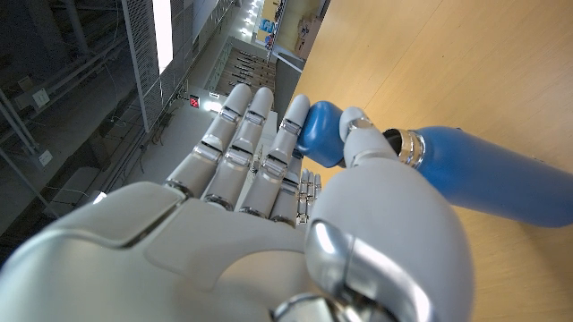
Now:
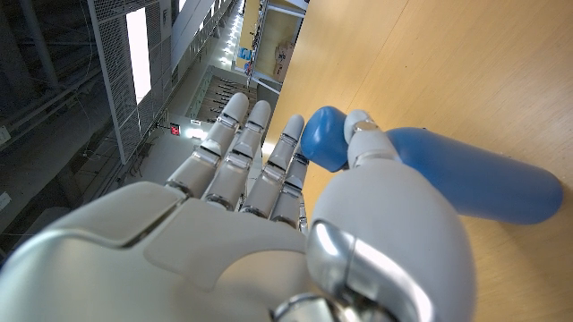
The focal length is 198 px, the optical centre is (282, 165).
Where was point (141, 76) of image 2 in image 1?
[164, 46]
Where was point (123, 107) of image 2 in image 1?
[146, 76]
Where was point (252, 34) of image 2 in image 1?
[276, 4]
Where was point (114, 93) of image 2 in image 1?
[139, 62]
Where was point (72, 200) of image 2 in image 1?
[101, 162]
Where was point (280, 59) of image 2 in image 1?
[303, 33]
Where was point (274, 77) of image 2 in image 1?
[295, 52]
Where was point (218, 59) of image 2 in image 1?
[239, 30]
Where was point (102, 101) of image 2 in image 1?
[127, 69]
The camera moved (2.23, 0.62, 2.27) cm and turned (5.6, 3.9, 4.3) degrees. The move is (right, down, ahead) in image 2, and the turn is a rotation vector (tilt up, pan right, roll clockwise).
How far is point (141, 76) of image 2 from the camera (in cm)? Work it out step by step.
Same point in image 1: (164, 46)
Lens distortion: small, but non-square pixels can throw off triangulation
Depth ≈ 303.5 cm
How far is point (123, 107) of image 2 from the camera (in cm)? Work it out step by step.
Same point in image 1: (146, 76)
Lens distortion: small, but non-square pixels can throw off triangulation
Depth ≈ 281.9 cm
